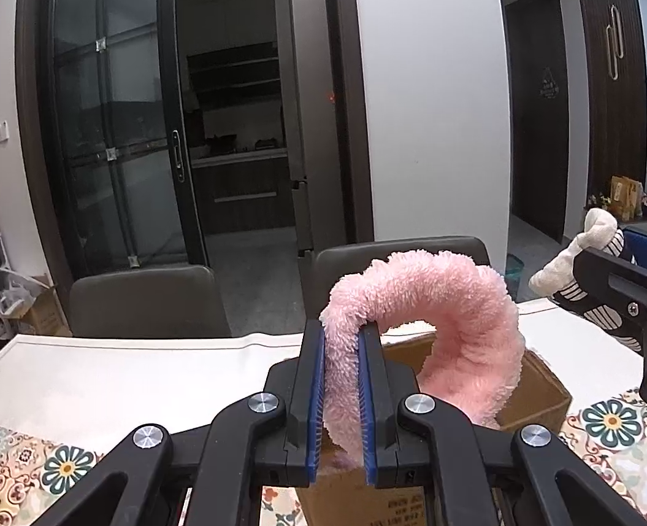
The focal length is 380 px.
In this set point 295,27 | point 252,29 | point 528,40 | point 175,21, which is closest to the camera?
point 175,21

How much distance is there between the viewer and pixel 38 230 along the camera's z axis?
1.430 meters

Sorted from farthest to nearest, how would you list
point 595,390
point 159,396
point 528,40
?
point 528,40 > point 159,396 > point 595,390

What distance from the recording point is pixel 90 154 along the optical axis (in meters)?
1.436

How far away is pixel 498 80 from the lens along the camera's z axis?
1238mm

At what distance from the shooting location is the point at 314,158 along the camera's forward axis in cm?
157.6

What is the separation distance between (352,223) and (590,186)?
6.303ft

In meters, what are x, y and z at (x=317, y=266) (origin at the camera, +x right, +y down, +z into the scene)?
(-0.011, 0.007, 0.742)

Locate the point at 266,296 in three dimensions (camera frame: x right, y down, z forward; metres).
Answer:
(-0.366, 0.218, 2.400)

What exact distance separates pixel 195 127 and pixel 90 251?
2.190 m

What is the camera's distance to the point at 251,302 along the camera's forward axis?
234.4cm

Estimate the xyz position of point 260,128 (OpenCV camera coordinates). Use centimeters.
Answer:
(-61.7, -128.0, 342.8)

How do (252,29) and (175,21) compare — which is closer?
(175,21)

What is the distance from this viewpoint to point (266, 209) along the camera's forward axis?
3.422m

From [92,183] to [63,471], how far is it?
1.479m

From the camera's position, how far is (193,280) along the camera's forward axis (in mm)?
713

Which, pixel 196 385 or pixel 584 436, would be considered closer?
pixel 584 436

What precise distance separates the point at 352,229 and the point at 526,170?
2.441 m

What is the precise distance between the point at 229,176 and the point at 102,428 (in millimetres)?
3109

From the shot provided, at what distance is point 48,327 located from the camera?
4.840 feet

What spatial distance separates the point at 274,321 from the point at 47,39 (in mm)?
1940

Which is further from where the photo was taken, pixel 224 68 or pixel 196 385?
pixel 224 68

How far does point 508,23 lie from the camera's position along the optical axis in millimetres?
2742
